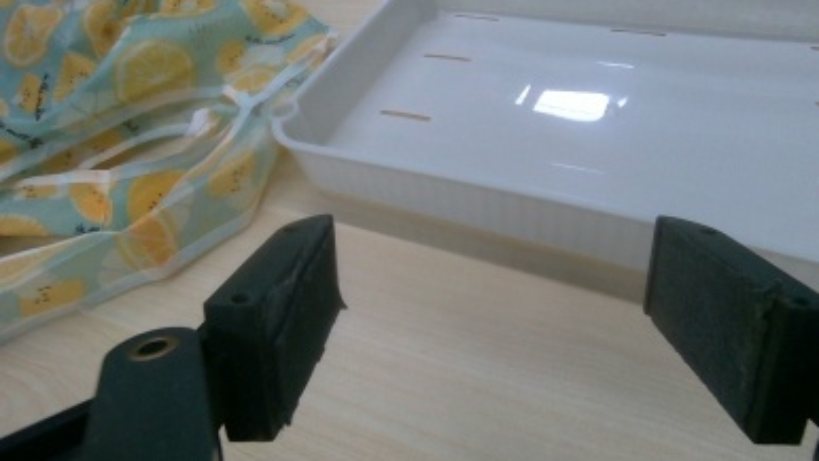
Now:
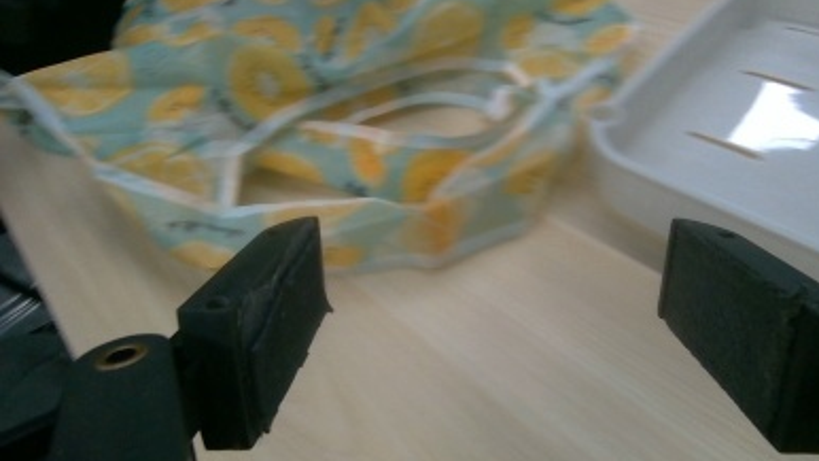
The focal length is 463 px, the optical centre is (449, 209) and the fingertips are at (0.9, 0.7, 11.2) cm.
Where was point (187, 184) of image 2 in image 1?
out of view
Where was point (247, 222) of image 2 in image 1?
out of view
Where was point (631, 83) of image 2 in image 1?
[308, 81]
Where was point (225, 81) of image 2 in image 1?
out of view
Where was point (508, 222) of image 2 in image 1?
[226, 220]
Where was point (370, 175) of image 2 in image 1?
[100, 214]
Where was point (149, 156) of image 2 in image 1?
out of view
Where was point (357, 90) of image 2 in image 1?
[76, 139]
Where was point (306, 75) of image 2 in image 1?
[13, 132]
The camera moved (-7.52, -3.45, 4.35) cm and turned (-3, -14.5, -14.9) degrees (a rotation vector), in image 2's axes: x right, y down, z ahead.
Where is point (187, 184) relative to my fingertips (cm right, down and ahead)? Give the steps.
In image 1: out of view, so can't triangulate
Estimated depth ≈ 24.7 cm
Right of the camera = (x - centre x) * depth / focal length = (187 - 449) * 24.7 / 463 = -14.0 cm
Down from the camera = (y - centre y) * depth / focal length = (184 - 209) * 24.7 / 463 = -1.3 cm
Offset = (right, down, depth) - fingertips = (-14.0, -1.3, 24.7) - (0.9, 0.7, 11.2) = (-14.9, -2.0, 13.5) cm
Between the fingers? no
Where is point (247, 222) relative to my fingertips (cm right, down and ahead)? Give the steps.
In image 1: out of view, so can't triangulate
Estimated depth ≈ 23.0 cm
Right of the camera = (x - centre x) * depth / focal length = (247 - 449) * 23.0 / 463 = -10.0 cm
Down from the camera = (y - centre y) * depth / focal length = (222 - 209) * 23.0 / 463 = 0.6 cm
Offset = (right, down, depth) - fingertips = (-10.0, 0.6, 23.0) - (0.9, 0.7, 11.2) = (-10.9, -0.1, 11.8) cm
Between the fingers? no
